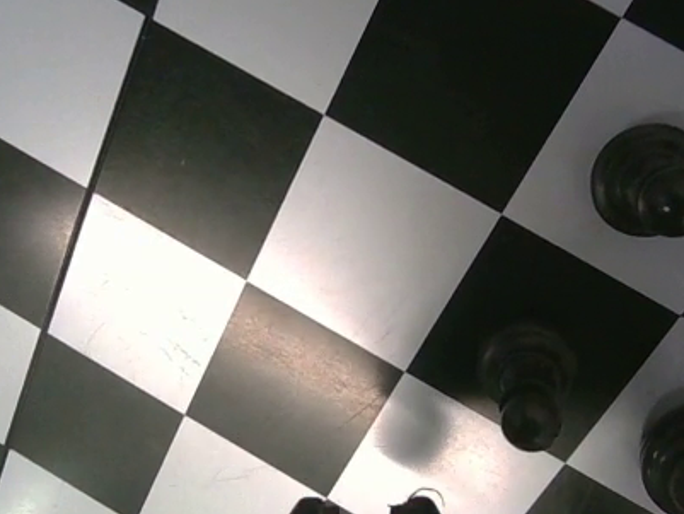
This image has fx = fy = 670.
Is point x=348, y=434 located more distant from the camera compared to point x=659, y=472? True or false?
true
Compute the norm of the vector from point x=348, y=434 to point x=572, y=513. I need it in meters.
They're about 0.042 meters apart.
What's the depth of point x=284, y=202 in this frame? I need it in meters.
Approximately 0.112 meters.
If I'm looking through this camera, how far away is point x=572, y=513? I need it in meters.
Looks like 0.114 meters.
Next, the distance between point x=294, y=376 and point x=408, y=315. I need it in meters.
roughly 0.025 meters
